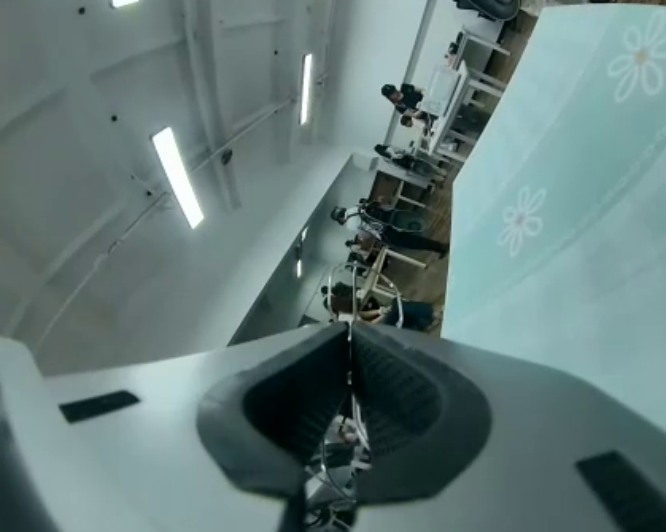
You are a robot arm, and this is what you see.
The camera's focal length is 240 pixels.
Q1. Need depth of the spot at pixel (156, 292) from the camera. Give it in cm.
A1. about 296 centimeters

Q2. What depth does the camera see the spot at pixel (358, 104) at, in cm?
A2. about 406 centimeters

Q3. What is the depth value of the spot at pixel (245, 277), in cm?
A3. about 337 centimeters

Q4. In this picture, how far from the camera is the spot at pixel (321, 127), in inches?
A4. about 190 inches

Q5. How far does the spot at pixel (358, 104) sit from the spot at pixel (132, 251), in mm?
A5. about 4597 millimeters

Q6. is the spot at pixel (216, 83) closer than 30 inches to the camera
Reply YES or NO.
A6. NO

